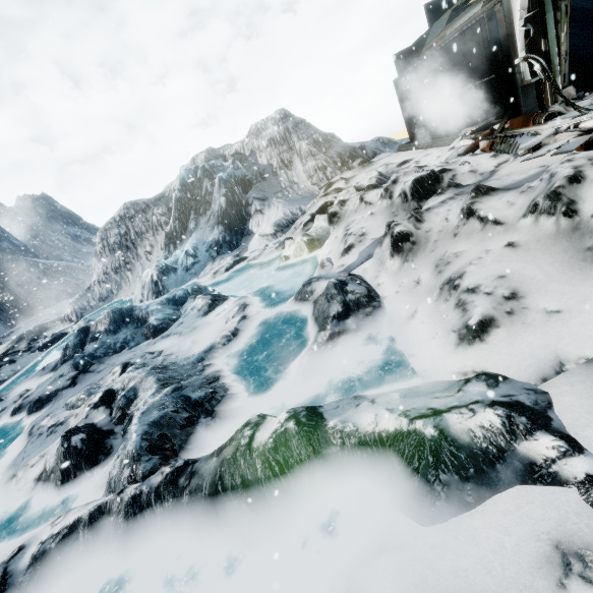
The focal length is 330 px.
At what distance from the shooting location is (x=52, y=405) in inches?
340

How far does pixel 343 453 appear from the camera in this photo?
3372 mm

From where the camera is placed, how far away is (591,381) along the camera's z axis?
2.69 meters

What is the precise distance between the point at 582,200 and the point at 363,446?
370 centimetres

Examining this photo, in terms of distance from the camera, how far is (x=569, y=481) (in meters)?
2.19

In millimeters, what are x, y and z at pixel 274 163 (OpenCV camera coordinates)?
(-1320, -7918, 19527)

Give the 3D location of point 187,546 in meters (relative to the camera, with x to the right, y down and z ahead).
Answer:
(-1.15, 2.65, 3.42)

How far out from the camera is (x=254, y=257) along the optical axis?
1330 cm

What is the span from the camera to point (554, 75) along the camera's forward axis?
724cm

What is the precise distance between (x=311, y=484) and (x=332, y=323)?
2.72 m

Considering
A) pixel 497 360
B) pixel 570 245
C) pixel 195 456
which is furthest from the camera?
pixel 195 456

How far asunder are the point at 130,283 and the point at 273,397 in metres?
20.1

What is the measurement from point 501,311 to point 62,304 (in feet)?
125

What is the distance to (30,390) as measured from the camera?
431 inches

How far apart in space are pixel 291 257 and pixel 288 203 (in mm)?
7402

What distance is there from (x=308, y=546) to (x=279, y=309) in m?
5.27

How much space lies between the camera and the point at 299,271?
34.2ft

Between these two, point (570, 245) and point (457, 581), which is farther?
point (570, 245)

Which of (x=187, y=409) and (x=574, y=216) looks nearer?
(x=574, y=216)

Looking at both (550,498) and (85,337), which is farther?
(85,337)

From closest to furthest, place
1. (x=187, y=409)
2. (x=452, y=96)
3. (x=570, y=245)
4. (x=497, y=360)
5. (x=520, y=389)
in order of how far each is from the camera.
(x=520, y=389)
(x=497, y=360)
(x=570, y=245)
(x=187, y=409)
(x=452, y=96)

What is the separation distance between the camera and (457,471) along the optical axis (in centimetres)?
261

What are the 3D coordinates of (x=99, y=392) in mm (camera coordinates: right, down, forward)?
(-4233, 2055, 7029)
